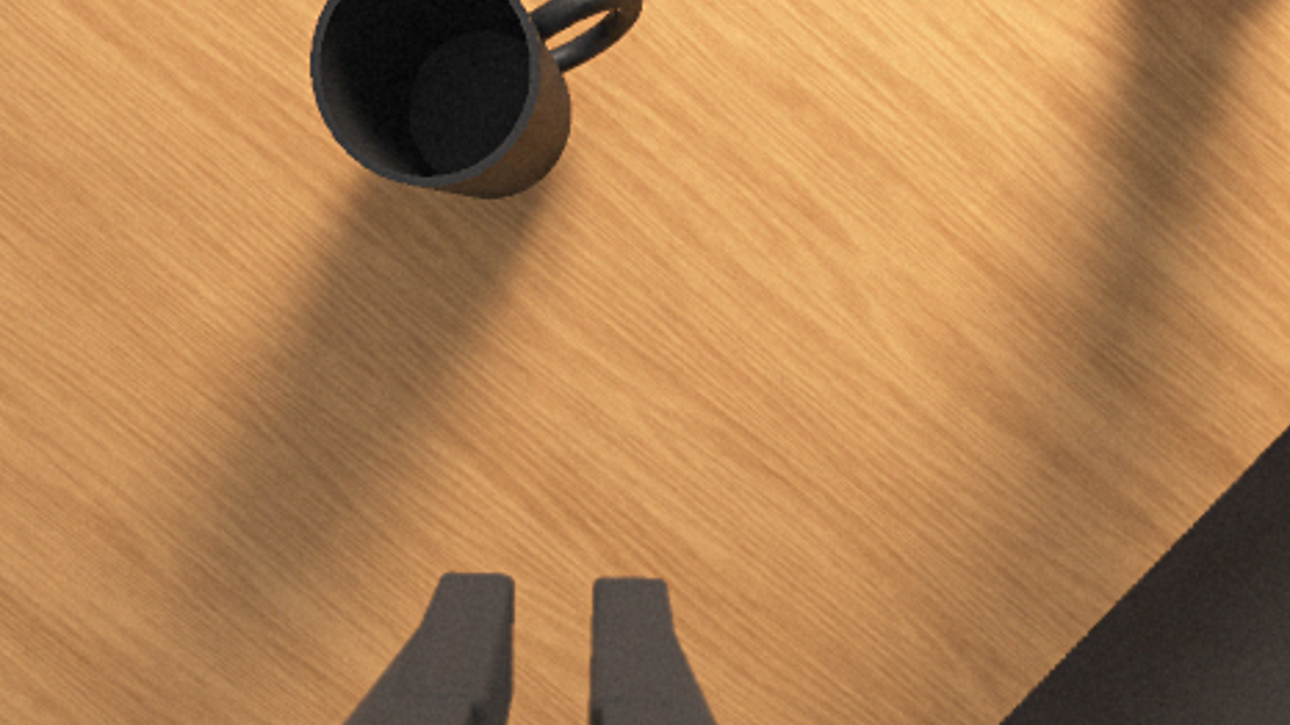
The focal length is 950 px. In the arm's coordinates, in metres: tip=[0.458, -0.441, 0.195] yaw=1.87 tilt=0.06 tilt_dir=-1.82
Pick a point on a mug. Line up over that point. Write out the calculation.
Mug: at (455, 70)
Spot straight below the gripper: (624, 346)
Error right in the image ≈ -0.072 m
Error up in the image ≈ 0.111 m
Image right, in the arm's axes = (cos(yaw), sin(yaw)) = (cos(1.87), sin(1.87)) = (-0.295, 0.956)
Image up, in the arm's axes = (-sin(yaw), cos(yaw)) = (-0.956, -0.295)
Move = error right * image right + error up * image up = -0.072 * (-0.295, 0.956) + 0.111 * (-0.956, -0.295) = (-0.085, -0.102) m
Goal = tip + move = (0.458, -0.441) + (-0.085, -0.102) = (0.373, -0.543) m
Distance to move = sqrt((-0.085)^2 + (-0.102)^2) = 0.133 m
Lined up to begin with (within 0.02 m)? 0.133 >= 0.02, so no
